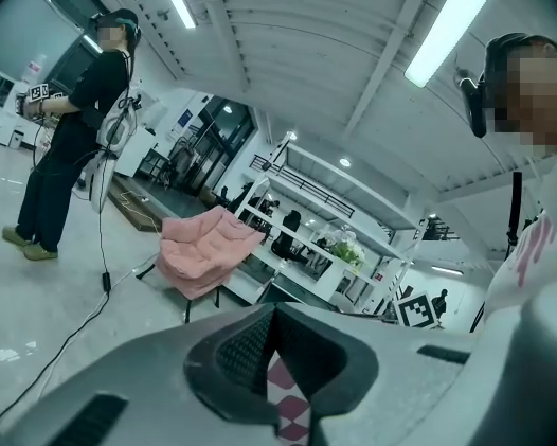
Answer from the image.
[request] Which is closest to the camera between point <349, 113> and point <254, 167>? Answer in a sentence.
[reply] When point <349, 113> and point <254, 167> are compared by distance to the camera, the closer is point <349, 113>.
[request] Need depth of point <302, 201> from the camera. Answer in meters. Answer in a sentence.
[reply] In this image, the depth of point <302, 201> is roughly 2.04 metres.
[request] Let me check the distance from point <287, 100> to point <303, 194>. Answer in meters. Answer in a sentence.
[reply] In the real scene, point <287, 100> and point <303, 194> are separated by 1.88 metres, point to point.
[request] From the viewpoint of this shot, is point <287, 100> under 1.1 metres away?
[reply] no
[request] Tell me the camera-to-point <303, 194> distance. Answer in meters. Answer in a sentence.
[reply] The z-distance from the camera to point <303, 194> is 1.69 metres.
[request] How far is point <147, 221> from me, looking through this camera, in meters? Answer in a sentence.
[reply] Along the camera's viewing axis, point <147, 221> is 1.87 metres out.
